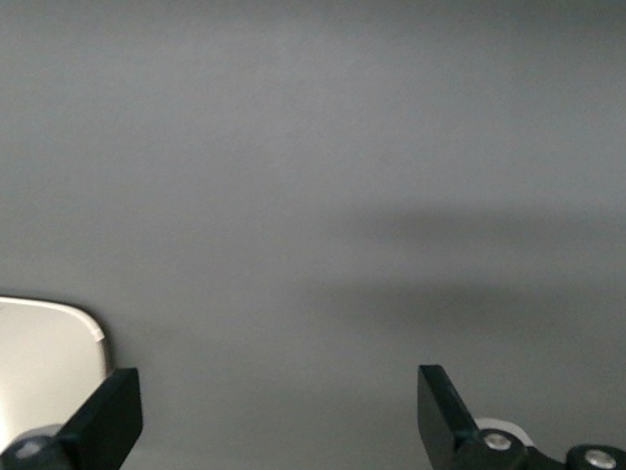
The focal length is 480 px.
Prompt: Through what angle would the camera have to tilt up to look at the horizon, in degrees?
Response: 75°

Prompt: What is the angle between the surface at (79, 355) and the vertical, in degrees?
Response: 2°

